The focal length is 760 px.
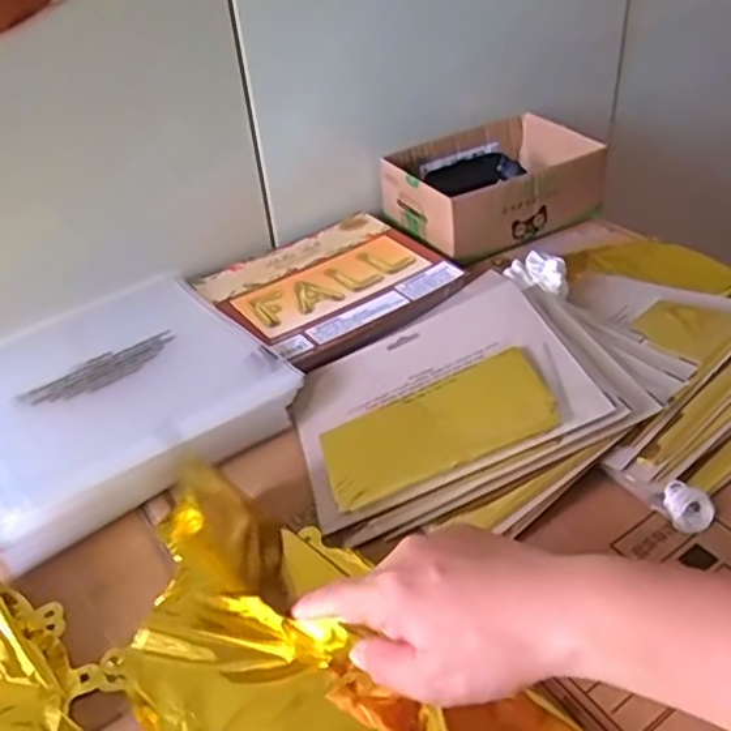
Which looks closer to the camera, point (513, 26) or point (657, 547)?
point (657, 547)

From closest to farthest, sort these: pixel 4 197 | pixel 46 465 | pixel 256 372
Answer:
pixel 46 465
pixel 256 372
pixel 4 197

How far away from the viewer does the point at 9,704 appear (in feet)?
1.269

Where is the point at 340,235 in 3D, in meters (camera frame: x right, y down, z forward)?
(-0.025, -0.128, 0.752)

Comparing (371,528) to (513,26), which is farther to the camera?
(513,26)

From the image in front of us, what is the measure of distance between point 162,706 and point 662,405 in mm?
346

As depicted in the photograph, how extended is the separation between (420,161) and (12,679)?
593 millimetres

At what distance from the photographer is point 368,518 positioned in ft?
1.549

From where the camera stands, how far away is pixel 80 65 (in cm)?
69.9

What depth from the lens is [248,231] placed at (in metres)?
0.748

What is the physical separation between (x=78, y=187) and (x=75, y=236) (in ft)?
0.161

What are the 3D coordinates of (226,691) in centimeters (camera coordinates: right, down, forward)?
(-7.4, 17.2, 40.3)

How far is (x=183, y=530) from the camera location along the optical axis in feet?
1.453

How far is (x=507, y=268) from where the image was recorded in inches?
27.71

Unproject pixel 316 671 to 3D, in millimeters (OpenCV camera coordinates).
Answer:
(-26, 165, 410)

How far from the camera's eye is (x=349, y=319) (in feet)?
2.092

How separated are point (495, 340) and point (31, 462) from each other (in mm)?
336

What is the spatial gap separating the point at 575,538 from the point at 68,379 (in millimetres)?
395

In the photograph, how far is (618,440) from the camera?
0.488 meters

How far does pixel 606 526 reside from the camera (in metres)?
0.467

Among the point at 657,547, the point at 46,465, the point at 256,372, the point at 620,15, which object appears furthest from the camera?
the point at 620,15

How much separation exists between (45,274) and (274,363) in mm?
322

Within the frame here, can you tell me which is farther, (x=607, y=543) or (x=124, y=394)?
(x=124, y=394)
